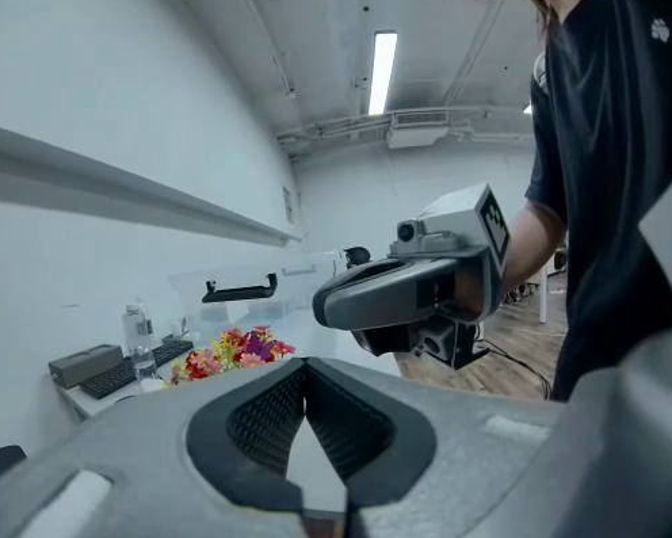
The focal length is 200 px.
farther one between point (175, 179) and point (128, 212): point (175, 179)
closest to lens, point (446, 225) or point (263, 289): point (446, 225)
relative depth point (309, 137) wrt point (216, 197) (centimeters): 182.6
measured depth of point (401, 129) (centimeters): 274.4
